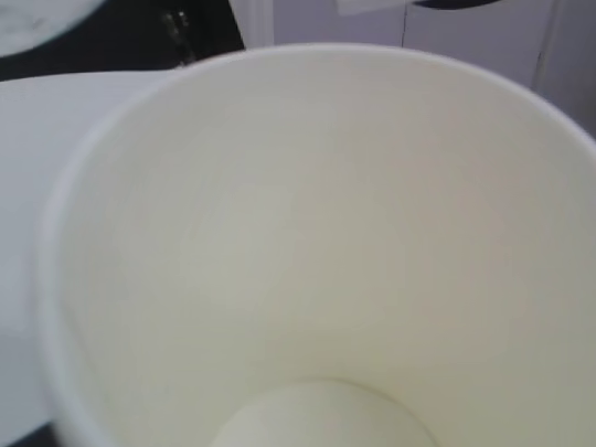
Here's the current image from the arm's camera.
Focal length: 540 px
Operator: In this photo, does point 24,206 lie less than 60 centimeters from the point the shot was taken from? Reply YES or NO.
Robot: YES
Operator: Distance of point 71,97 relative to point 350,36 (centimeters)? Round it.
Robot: 115 centimeters
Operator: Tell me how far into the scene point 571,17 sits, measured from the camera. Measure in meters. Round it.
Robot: 1.39 meters
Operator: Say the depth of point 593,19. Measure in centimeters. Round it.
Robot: 139 centimeters
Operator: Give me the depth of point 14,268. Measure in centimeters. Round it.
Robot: 34 centimeters
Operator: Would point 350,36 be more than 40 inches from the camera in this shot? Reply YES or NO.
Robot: YES
